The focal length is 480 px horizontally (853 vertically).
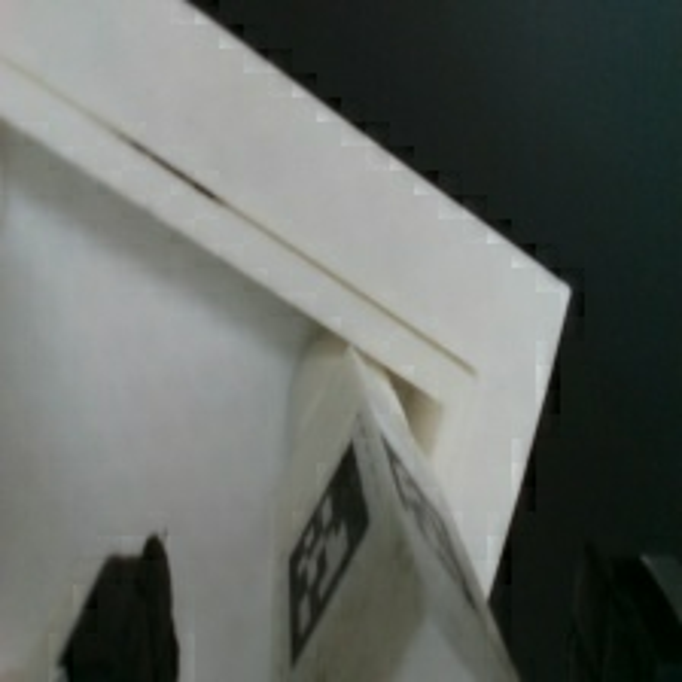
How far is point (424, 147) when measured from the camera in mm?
148

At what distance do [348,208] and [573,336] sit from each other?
9.2 centimetres

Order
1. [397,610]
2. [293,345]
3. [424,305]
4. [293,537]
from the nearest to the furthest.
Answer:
[397,610]
[293,537]
[424,305]
[293,345]

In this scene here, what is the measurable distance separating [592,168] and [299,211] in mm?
101

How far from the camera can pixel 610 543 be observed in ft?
0.590

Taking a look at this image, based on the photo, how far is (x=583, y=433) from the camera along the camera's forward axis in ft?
0.561

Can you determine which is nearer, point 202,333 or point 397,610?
point 397,610

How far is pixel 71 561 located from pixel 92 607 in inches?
3.60

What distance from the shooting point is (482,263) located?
126mm

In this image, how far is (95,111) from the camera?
0.107 meters

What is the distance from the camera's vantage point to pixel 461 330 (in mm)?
128

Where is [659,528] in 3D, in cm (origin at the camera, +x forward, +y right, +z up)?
(18.2, 11.8, -4.1)

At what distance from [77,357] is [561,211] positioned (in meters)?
0.151

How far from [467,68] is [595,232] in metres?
0.055

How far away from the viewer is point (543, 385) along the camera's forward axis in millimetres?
134

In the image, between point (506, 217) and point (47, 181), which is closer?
point (47, 181)

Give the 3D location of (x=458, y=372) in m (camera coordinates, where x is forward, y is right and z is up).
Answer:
(0.129, 0.030, -0.006)

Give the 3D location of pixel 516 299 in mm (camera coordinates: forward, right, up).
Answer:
(129, 46, 5)

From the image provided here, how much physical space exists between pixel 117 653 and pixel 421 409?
87 millimetres

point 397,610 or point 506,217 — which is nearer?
point 397,610

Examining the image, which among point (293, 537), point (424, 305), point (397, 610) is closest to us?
point (397, 610)

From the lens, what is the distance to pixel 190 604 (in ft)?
0.510

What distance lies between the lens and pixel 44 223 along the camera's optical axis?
0.132 metres
